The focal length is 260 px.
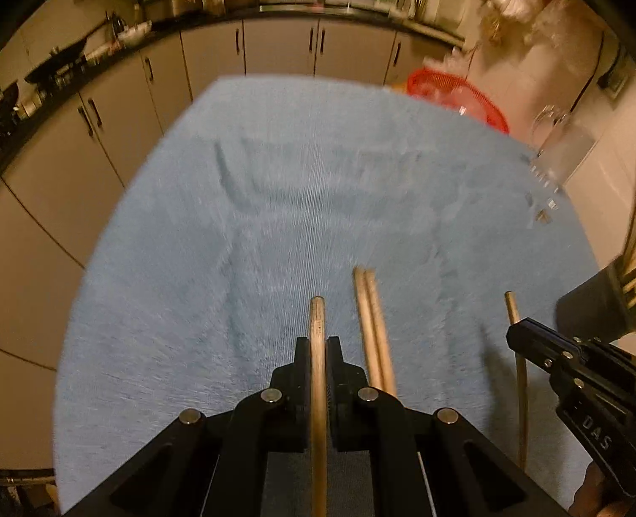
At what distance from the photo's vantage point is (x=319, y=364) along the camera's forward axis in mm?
106

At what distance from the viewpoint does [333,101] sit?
326 millimetres

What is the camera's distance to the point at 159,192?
0.210m

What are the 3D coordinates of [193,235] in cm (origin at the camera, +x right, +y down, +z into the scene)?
(-9.9, -1.9, 19.0)

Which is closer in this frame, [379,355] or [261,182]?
[379,355]

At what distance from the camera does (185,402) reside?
0.421 feet

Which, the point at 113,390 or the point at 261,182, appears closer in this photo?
the point at 113,390

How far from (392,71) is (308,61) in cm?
42.6

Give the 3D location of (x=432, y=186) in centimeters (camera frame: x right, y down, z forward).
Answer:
(12.1, -7.8, 25.0)

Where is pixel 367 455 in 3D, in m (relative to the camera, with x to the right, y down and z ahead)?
(0.032, 0.121, 0.124)

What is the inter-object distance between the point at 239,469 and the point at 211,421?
0.025m

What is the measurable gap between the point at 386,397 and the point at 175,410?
13.3 centimetres

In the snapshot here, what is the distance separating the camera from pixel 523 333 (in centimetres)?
12.2

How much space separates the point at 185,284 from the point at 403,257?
6.61 inches

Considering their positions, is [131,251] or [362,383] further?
[131,251]

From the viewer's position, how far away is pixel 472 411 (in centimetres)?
14.1

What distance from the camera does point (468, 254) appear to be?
0.211 m

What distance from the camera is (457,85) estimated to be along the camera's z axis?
61.8cm

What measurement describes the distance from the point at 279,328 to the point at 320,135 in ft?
0.717

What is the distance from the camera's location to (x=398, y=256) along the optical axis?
0.200 m

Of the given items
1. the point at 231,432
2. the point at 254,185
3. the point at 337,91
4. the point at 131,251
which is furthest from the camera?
the point at 337,91

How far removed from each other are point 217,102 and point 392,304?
0.351 meters

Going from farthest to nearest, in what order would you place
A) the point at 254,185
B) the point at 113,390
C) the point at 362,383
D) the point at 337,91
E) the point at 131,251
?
the point at 337,91 → the point at 254,185 → the point at 131,251 → the point at 113,390 → the point at 362,383
